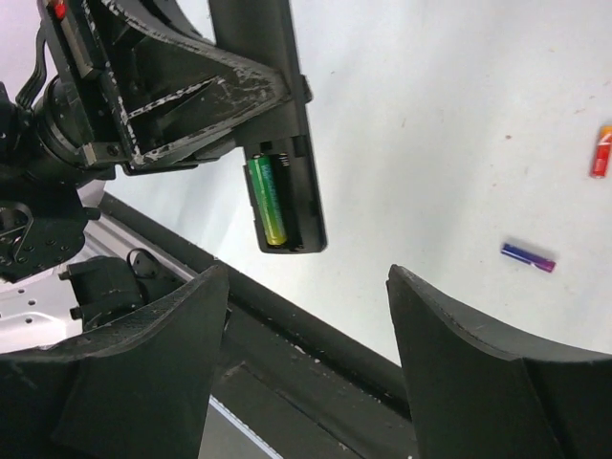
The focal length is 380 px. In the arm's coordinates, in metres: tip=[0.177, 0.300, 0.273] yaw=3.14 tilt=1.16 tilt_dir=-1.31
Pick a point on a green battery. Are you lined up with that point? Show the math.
Green battery: at (260, 167)
Spot straight below the gripper: (442, 292)
Offset right in the image ≈ -0.027 m
Offset up in the image ≈ 0.051 m
Image right, in the arm's axes = (cos(yaw), sin(yaw)) = (cos(3.14), sin(3.14)) = (-1.000, 0.002)
Image up, in the arm's axes = (-sin(yaw), cos(yaw)) = (-0.002, -1.000)
Move = offset right · image right + offset up · image up = -0.027 · (-1.000, 0.002) + 0.051 · (-0.002, -1.000) = (0.027, -0.051) m
Goal = tip + move = (0.177, 0.300) + (0.027, -0.051) = (0.204, 0.249) m
Distance to move = √(0.027² + (-0.051)²) = 0.058 m
Lined up (within 0.02 m)? 0.058 ≥ 0.02, so no
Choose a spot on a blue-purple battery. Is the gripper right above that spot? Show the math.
Blue-purple battery: at (542, 263)
Spot straight below the gripper: (442, 292)
Offset right in the image ≈ 0.087 m
Offset up in the image ≈ 0.022 m
Image right, in the arm's axes = (cos(yaw), sin(yaw)) = (cos(3.14), sin(3.14)) = (-1.000, 0.002)
Image up, in the arm's axes = (-sin(yaw), cos(yaw)) = (-0.002, -1.000)
Move = offset right · image right + offset up · image up = 0.087 · (-1.000, 0.002) + 0.022 · (-0.002, -1.000) = (-0.087, -0.022) m
Goal = tip + move = (0.177, 0.300) + (-0.087, -0.022) = (0.090, 0.278) m
Distance to move = √((-0.087)² + (-0.022)²) = 0.090 m
Lined up (within 0.02 m)? 0.090 ≥ 0.02, so no
